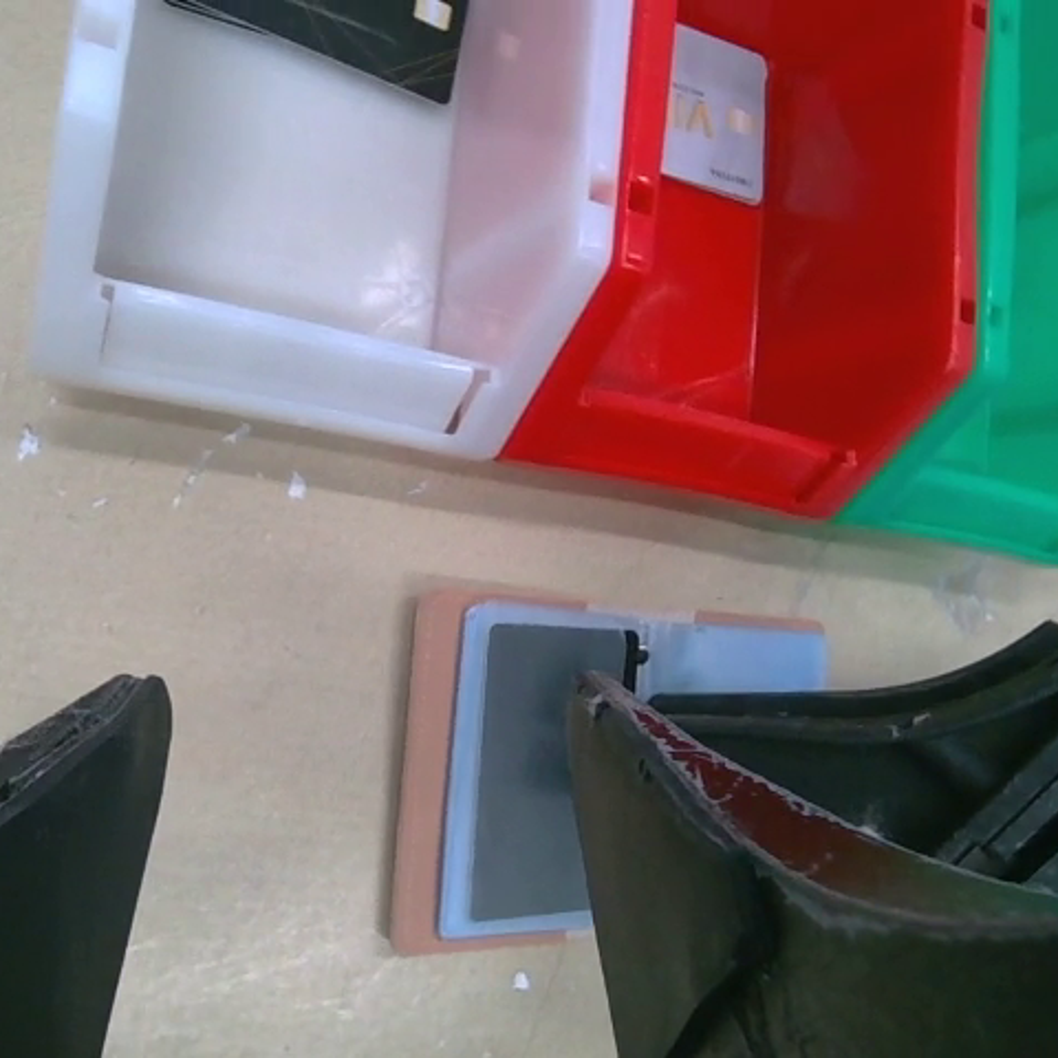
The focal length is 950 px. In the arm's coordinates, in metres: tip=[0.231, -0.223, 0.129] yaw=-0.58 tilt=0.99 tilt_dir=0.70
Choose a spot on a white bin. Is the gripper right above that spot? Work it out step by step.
White bin: at (331, 241)
Going straight down, the gripper lands at: (208, 670)
Error right in the picture ≈ 0.031 m
Error up in the picture ≈ 0.122 m
Picture right, in the arm's axes = (cos(yaw), sin(yaw)) = (cos(-0.58), sin(-0.58)) = (0.836, -0.548)
Picture up, in the arm's axes = (-sin(yaw), cos(yaw)) = (0.548, 0.836)
Move = error right × picture right + error up × picture up = 0.031 × (0.836, -0.548) + 0.122 × (0.548, 0.836) = (0.093, 0.085) m
Goal = tip + move = (0.231, -0.223) + (0.093, 0.085) = (0.324, -0.138) m
Length of the move = √(0.093² + 0.085²) = 0.126 m
Lined up (within 0.02 m)? 0.126 ≥ 0.02, so no
